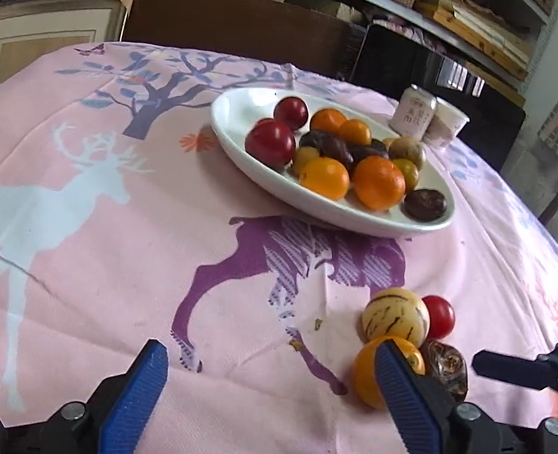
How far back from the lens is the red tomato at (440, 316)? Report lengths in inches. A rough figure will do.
7 in.
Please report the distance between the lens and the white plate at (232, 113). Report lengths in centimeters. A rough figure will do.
31 cm.
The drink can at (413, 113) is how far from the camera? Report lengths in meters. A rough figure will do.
0.51 m.
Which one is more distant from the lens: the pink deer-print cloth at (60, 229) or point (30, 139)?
Point (30, 139).
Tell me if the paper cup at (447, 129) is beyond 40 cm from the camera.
Yes.
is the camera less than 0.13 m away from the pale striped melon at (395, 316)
No.
